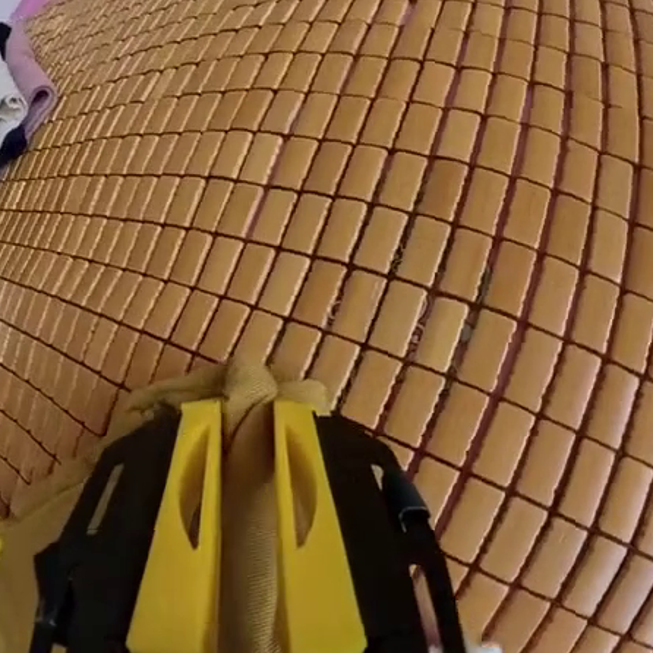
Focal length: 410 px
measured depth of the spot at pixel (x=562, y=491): 171 millimeters
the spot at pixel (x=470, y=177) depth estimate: 228 millimeters
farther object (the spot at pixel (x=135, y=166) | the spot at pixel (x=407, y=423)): the spot at pixel (x=135, y=166)
